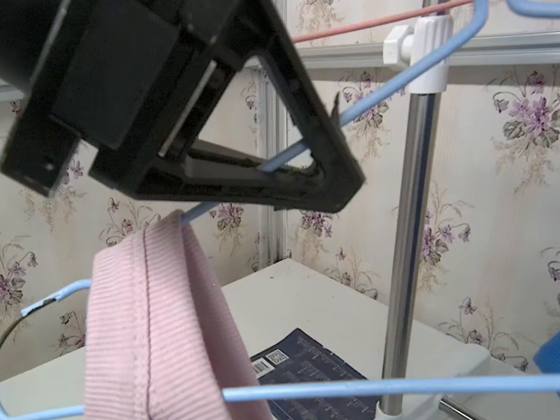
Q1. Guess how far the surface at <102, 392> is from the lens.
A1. 12.3 centimeters.

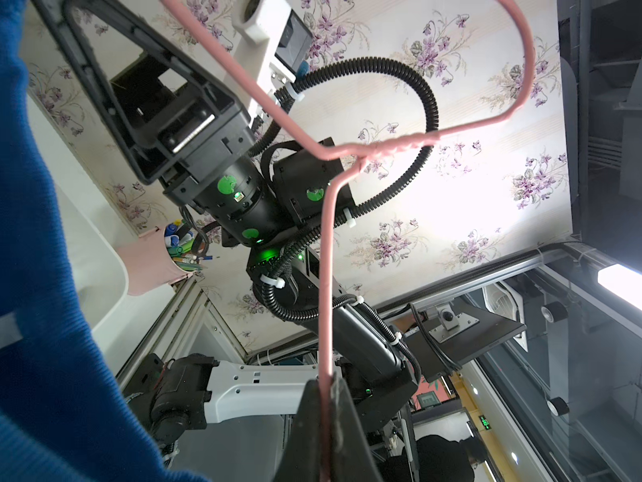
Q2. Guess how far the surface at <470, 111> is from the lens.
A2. 57.3 centimeters.

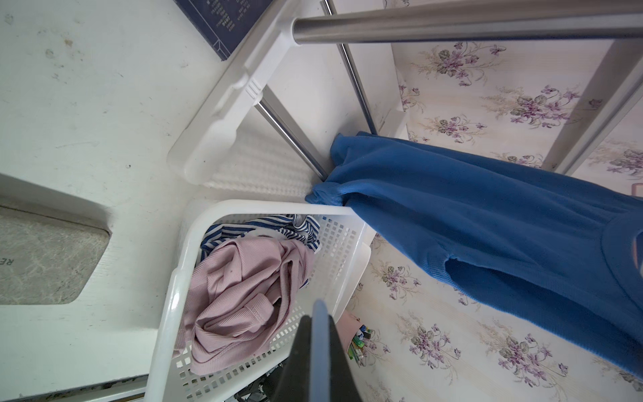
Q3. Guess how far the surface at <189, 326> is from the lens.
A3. 26.1 centimeters.

